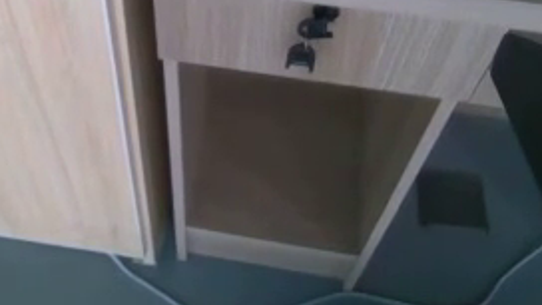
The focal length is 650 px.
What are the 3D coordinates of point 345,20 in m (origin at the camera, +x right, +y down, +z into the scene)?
(0.053, -0.098, 0.483)

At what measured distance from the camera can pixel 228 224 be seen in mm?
918

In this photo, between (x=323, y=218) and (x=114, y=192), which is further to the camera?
(x=323, y=218)

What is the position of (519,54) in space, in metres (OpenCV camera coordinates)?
(0.045, -0.018, 0.125)

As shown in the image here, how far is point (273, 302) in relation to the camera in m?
0.998

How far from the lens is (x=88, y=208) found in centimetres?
78.7

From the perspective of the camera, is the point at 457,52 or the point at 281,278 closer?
the point at 457,52

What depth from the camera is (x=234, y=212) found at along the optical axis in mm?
928

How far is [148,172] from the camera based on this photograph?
0.738 meters

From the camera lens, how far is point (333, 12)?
473 millimetres

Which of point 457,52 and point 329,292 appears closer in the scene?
point 457,52

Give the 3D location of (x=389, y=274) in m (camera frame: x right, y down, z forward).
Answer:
(0.172, 0.183, 1.039)

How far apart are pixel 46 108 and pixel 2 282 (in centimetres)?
47.8

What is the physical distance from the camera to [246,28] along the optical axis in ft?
1.646

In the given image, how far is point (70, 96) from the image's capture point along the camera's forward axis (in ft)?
1.911

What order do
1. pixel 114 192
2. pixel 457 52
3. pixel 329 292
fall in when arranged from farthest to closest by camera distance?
pixel 329 292 > pixel 114 192 > pixel 457 52

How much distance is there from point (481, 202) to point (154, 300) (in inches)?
21.20

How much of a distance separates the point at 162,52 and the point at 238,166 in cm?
44.2

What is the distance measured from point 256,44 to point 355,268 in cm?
49.7

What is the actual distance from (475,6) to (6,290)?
80.8 centimetres

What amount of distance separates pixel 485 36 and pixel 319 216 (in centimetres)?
49.1

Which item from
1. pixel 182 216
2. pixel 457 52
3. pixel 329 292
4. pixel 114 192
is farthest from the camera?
pixel 329 292

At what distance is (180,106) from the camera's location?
2.089ft
